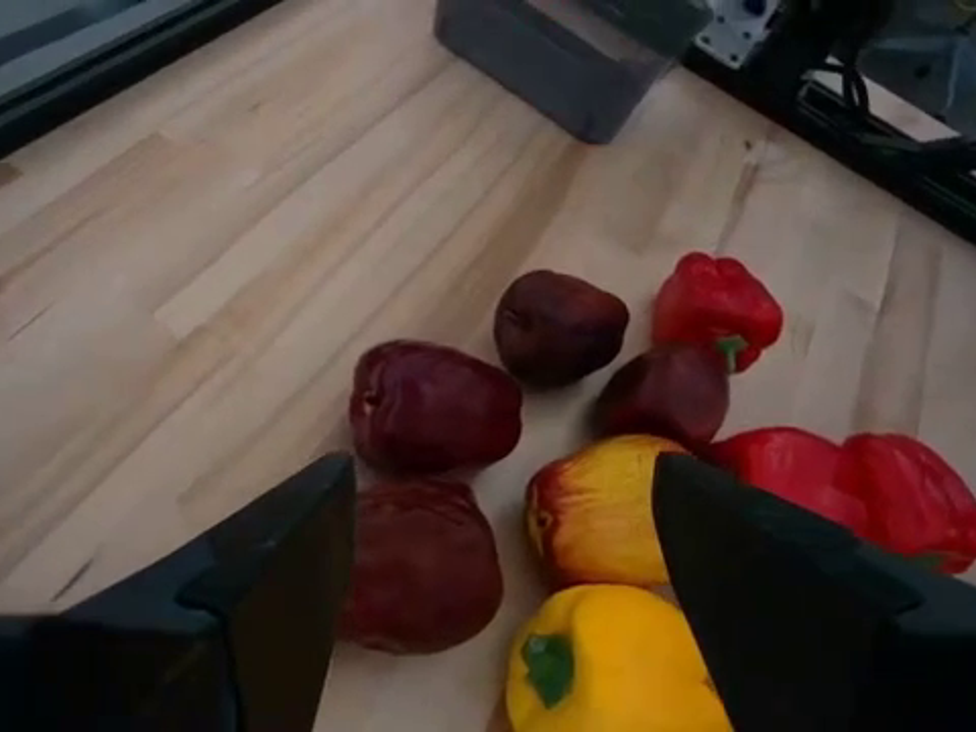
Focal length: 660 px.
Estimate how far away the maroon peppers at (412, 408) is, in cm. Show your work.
Physical size: about 8.2 cm
Edge pixels: (350, 408), (521, 408)
Apparent size = 521 - 350 = 171 px
Depth = focal length * physical size / apparent size = 660 * 8.2 / 171 = 31.6 cm
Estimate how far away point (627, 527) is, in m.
0.287
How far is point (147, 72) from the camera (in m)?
0.426
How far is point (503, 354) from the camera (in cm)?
37.2
